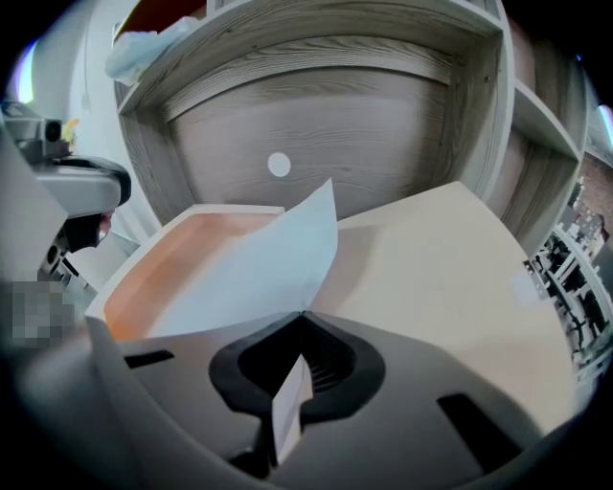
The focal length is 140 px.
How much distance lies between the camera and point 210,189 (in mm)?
346

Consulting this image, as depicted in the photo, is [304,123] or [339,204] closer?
[304,123]

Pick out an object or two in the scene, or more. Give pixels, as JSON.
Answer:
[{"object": "beige panel", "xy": [451, 277]}, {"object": "tray", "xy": [157, 257]}, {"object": "sheet", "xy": [258, 273]}]

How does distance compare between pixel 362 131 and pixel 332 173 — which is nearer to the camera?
pixel 362 131

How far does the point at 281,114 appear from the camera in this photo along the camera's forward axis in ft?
0.669

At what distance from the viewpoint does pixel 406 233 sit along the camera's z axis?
0.144 metres

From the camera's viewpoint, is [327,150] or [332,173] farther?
[332,173]

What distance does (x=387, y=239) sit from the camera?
155 millimetres

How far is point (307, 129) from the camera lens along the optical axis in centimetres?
21.6

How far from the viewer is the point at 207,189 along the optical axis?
0.345 metres

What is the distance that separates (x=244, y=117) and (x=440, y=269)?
14.61 inches

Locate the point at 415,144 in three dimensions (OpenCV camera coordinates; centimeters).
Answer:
(18.9, -16.9, 18.6)

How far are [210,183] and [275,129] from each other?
23.1 cm

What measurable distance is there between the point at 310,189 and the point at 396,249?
0.695 ft

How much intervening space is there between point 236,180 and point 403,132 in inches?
14.09

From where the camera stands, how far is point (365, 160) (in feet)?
0.755

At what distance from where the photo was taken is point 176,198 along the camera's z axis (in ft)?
1.065

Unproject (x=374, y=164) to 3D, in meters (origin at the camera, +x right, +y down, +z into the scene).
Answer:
(0.126, -0.143, 0.230)
